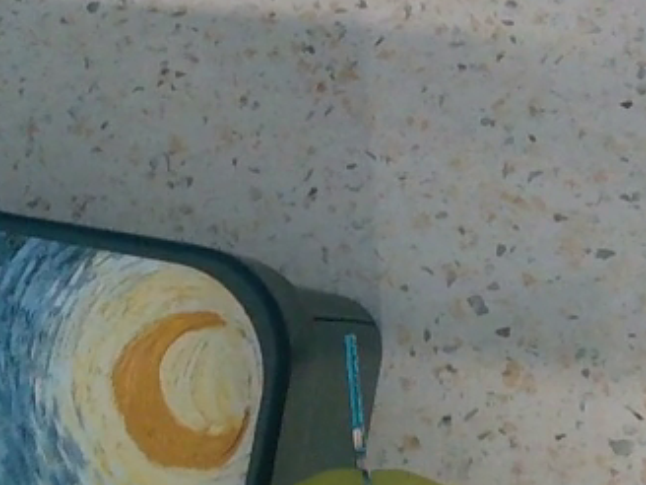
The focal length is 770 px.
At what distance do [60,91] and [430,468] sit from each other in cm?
12.8

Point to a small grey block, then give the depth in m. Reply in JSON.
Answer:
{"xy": [325, 377], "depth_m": 0.118}

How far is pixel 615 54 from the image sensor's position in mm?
162

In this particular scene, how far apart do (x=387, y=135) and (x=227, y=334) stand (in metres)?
0.087

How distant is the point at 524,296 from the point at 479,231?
0.055 ft

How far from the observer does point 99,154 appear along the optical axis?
0.191m

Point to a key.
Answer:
(355, 407)

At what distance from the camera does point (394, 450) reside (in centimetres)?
16.5

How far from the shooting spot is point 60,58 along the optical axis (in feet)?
0.649

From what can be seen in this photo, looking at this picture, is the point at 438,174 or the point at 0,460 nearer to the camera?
the point at 0,460

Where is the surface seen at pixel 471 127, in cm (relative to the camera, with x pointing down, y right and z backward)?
(-2.5, 3.3, -16.8)

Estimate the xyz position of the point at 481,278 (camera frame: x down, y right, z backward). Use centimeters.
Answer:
(0.8, 3.4, -16.4)

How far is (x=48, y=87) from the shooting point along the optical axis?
0.198 meters

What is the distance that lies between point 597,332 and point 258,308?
88mm

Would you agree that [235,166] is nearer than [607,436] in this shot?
No

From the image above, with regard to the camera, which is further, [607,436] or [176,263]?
[607,436]

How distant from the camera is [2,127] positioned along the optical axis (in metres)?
0.200

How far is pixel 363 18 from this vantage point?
17.8 cm

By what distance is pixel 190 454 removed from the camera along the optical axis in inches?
3.71
